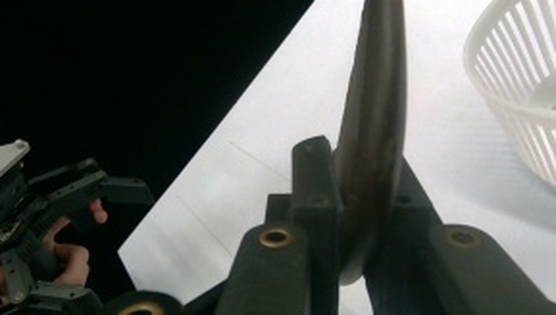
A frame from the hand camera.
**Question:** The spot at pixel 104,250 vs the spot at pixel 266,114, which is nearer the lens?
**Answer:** The spot at pixel 266,114

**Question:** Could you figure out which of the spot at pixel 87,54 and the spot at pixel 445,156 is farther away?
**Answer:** The spot at pixel 87,54

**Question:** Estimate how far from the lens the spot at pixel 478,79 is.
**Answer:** About 0.22 meters

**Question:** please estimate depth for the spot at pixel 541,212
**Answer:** About 0.25 meters

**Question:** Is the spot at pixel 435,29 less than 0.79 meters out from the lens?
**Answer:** Yes

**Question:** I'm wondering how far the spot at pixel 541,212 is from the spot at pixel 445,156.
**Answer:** About 0.08 meters

